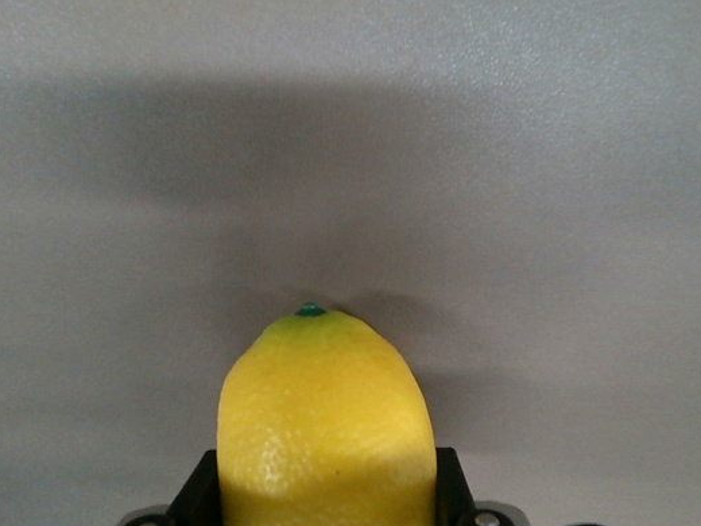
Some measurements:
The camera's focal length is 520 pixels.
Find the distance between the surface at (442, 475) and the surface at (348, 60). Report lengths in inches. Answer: 4.5 in
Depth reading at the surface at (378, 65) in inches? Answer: 5.6 in
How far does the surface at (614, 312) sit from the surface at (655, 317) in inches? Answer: 0.5 in
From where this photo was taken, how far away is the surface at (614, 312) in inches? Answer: 6.3 in
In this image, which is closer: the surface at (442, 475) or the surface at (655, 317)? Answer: The surface at (442, 475)
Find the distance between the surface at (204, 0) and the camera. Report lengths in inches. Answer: 5.5 in
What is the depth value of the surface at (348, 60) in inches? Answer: 5.6 in
